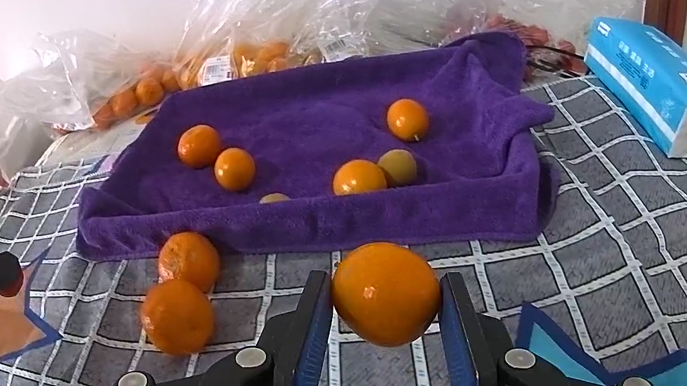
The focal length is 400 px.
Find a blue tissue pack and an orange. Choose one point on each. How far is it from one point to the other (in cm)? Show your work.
Blue tissue pack: at (680, 103), depth ~ 23.1 cm
Orange: at (386, 294), depth ~ 10.5 cm
Gap in the image plane ~ 23.6 cm
Depth gap = 23.1 - 10.5 = 12.6 cm
Straight-line distance = sqrt(gap in the image plane**2 + depth gap**2) = sqrt(23.6**2 + 12.6**2) = 26.8 cm
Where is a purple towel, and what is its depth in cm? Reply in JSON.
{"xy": [304, 120], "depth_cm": 36.2}
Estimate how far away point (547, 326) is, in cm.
18.0
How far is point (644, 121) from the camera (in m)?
0.280
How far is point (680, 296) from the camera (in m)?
0.172
